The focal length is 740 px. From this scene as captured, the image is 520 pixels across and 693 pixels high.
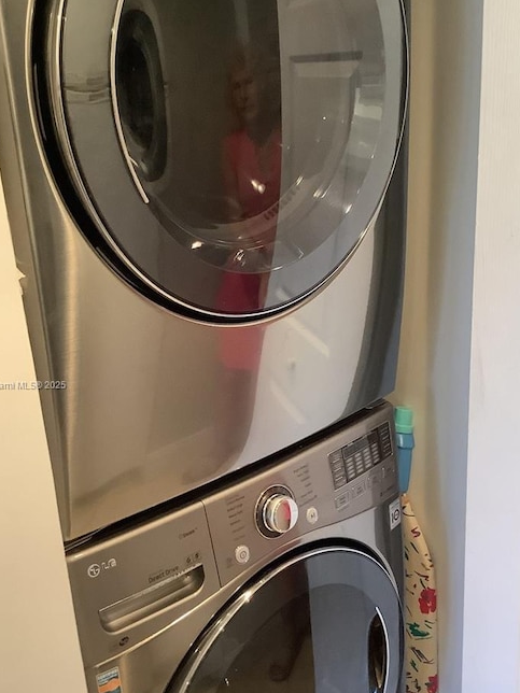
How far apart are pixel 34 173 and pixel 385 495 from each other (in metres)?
0.79

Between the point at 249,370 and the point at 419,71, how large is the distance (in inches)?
24.8

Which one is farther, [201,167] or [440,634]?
[440,634]

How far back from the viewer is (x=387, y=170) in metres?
1.06

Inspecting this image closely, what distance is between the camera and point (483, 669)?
1.27 m

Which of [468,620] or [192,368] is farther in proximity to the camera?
[468,620]

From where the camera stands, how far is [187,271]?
0.86 metres

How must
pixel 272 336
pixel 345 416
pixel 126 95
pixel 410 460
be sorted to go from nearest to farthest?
pixel 126 95
pixel 272 336
pixel 345 416
pixel 410 460

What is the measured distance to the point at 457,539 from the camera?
4.55 feet

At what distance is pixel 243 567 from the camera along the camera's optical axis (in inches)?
40.3

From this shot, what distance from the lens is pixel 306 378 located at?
105cm

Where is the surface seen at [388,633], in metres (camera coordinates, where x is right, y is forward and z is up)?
(0.23, 1.28, -0.51)

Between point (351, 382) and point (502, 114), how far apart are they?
1.43 feet

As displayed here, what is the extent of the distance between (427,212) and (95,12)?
0.73 m

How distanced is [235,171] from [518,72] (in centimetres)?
44

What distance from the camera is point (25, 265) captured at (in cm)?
75

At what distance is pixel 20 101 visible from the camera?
722 mm

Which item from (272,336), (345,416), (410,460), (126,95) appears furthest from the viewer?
(410,460)

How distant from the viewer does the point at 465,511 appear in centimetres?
129

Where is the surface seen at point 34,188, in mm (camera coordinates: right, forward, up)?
(-222, 743, 155)

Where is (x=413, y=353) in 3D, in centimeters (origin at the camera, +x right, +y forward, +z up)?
(28, 136, -1)

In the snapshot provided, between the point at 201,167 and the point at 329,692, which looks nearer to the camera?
the point at 201,167

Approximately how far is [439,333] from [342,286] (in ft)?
1.09
